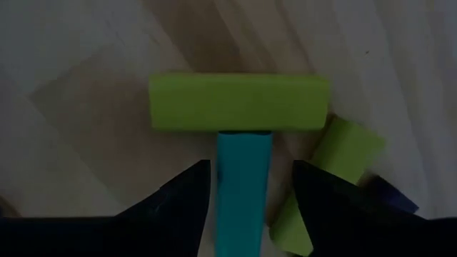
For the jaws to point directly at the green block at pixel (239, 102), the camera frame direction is up.
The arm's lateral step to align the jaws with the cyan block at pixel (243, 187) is 4 millimetres to the left.
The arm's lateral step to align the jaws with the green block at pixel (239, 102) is 7 millimetres to the left.
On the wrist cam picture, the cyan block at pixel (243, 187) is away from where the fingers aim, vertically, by 8 millimetres down.
